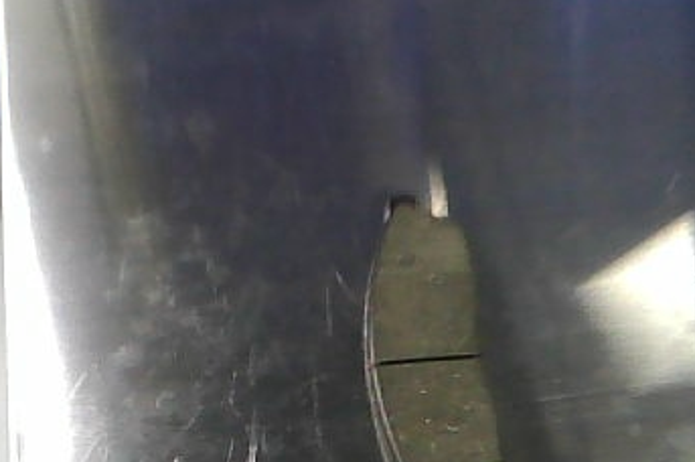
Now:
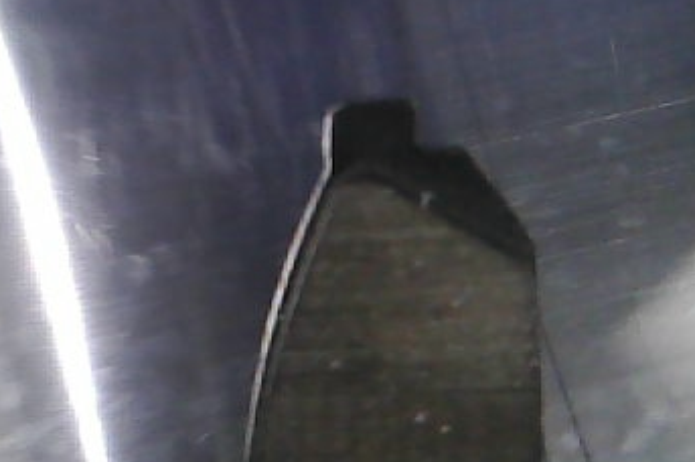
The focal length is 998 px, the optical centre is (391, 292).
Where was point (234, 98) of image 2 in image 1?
[381, 95]
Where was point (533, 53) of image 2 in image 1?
[598, 84]
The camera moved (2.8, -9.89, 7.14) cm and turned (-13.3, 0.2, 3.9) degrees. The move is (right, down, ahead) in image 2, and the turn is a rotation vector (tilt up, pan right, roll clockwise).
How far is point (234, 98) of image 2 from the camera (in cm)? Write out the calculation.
In image 1: (381, 95)
Lens distortion: small
Without the rotation = (381, 95) rotated by (13.3, -0.2, -3.9) degrees = (354, -161)
Parallax in y = -161 - 98 = -259 px
Pixels from centre = -161 - 292 = -453 px
Depth = (focal length * move down - pixels from centre * move ahead) / parallax = (998 * (-9.89) - (-453) * 7.14) / (-259) = (-9870.22 - (-3234.42)) / (-259) = -6635.8 / (-259) = 25.6 cm
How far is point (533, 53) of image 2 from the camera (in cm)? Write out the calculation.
In image 1: (598, 84)
Lens distortion: small
Without the rotation = (598, 84) rotated by (13.3, -0.2, -3.9) degrees = (587, -190)
Parallax in y = -190 - 53 = -243 px
Pixels from centre = -190 - 292 = -482 px
Depth = (focal length * move down - pixels from centre * move ahead) / parallax = (998 * (-9.89) - (-482) * 7.14) / (-243) = (-9870.22 - (-3441.48)) / (-243) = -6428.74 / (-243) = 26.5 cm
